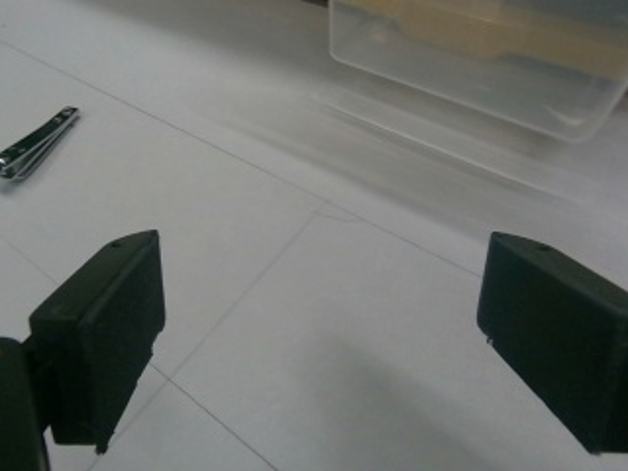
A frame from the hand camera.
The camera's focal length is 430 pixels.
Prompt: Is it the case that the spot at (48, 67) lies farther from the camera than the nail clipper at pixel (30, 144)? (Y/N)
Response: Y.

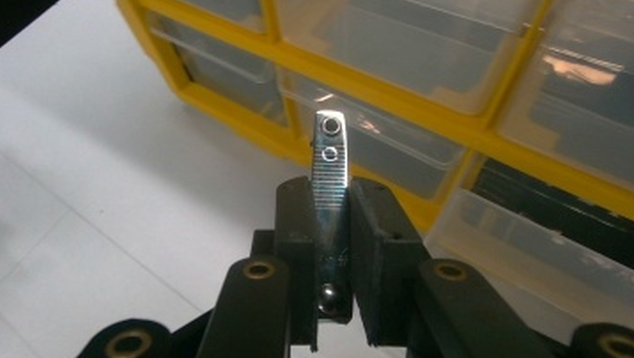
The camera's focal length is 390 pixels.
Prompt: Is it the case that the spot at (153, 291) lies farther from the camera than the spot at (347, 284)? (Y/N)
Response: Y.

